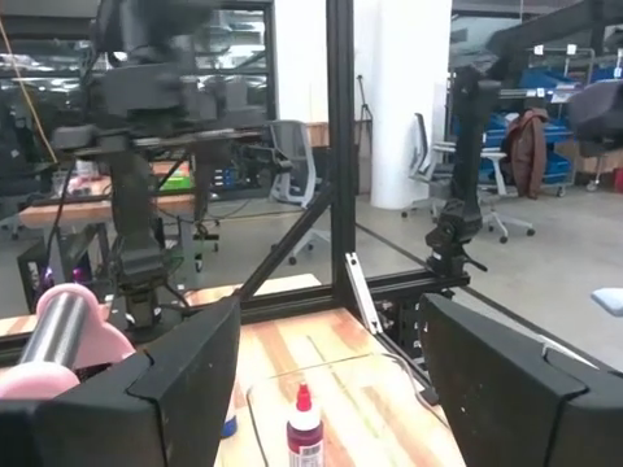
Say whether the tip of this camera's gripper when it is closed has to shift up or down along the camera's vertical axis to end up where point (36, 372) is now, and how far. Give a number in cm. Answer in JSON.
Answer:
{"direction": "down", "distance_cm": 4.1}

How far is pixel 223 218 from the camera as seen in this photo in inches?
159.29

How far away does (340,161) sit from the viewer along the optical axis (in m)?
0.724

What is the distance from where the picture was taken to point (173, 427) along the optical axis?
0.062 meters

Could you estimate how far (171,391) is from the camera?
0.061 metres

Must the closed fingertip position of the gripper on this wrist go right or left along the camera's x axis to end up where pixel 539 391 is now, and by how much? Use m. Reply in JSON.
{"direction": "right", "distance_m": 0.028}

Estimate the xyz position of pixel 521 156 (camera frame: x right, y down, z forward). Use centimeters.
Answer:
(172.3, -63.6, 351.2)

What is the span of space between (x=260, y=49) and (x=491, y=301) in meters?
3.184

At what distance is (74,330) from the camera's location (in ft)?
0.755

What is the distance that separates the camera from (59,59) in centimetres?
376.2

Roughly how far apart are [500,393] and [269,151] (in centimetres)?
191.5

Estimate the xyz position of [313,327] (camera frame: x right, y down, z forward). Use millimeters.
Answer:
(3, 163, 729)

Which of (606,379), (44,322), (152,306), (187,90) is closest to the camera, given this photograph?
(606,379)

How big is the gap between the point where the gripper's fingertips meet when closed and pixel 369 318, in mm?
620

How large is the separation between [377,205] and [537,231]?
1609 mm

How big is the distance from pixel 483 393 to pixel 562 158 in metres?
5.594

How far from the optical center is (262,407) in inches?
20.98

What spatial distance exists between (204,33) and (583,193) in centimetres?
576.9

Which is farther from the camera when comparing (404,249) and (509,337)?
(404,249)

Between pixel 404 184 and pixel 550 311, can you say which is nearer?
pixel 550 311

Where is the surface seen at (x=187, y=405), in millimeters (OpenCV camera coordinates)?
(-20, 28, 67)

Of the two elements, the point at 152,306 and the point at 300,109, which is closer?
the point at 152,306

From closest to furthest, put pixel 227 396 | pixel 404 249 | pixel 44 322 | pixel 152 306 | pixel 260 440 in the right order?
pixel 227 396, pixel 44 322, pixel 260 440, pixel 152 306, pixel 404 249

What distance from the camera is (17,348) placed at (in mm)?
658

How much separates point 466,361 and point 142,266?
0.627m

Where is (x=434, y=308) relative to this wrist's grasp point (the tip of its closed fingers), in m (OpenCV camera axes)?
(0.022, -0.003, -0.012)

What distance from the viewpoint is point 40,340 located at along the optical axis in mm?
210
